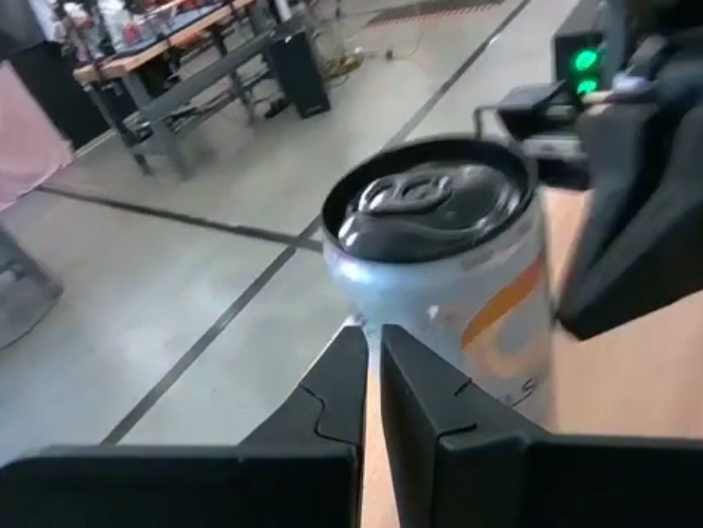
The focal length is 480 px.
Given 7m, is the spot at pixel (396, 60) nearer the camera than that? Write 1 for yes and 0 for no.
1
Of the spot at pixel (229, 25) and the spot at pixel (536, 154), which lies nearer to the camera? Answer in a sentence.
Looking at the spot at pixel (229, 25) and the spot at pixel (536, 154), what sits nearer the lens is the spot at pixel (536, 154).
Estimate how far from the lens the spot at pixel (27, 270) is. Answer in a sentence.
The spot at pixel (27, 270) lies at roughly 2.42m from the camera.
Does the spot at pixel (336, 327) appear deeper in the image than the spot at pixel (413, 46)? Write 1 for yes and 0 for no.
0
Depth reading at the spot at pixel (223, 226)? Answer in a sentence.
Relative to the camera, the spot at pixel (223, 226) sits at a depth of 2.59m.
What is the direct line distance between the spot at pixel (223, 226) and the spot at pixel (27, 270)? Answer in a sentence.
The distance separating the spot at pixel (223, 226) and the spot at pixel (27, 270) is roughly 1.07m.
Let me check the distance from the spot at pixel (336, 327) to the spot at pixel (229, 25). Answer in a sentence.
The spot at pixel (229, 25) lies at a distance from the spot at pixel (336, 327) of about 2.87m.
